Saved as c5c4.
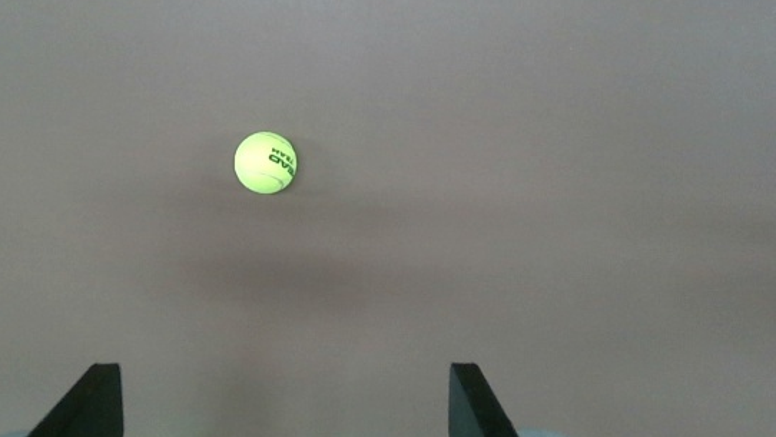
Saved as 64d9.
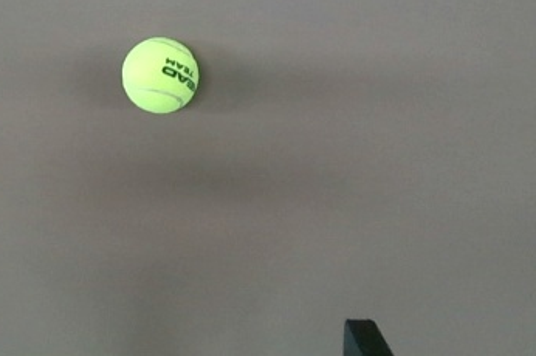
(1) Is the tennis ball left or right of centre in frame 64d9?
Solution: Left.
